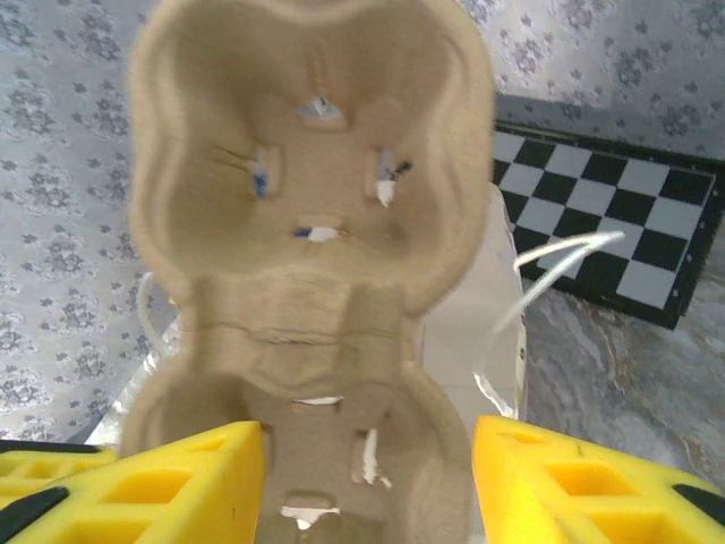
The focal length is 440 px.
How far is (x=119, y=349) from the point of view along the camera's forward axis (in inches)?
26.20

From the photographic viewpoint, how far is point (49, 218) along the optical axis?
1.725 ft

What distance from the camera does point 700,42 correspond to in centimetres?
41.8

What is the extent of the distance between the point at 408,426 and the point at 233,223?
91 mm

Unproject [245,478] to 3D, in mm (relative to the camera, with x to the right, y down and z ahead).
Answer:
(-22, 38, 80)

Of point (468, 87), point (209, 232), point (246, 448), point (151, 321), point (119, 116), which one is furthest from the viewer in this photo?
point (151, 321)

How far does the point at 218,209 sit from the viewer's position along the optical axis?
14.6cm

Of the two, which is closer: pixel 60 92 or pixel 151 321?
pixel 60 92

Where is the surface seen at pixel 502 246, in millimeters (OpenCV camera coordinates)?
(77, -14, 245)

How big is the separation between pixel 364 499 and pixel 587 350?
1.211ft

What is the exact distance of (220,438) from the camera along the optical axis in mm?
81

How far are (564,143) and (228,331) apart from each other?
51.4 cm

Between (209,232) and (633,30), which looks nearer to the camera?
(209,232)

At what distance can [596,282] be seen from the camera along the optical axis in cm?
44.2

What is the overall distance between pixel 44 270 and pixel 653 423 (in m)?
0.692

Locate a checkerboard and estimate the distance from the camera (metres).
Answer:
[612, 217], 0.466 metres

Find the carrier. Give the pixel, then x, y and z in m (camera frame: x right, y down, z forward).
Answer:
[307, 227], at (-0.021, -0.017, 0.162)

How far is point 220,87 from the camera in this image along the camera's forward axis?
14.2 centimetres

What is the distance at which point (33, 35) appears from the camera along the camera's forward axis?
17.98 inches
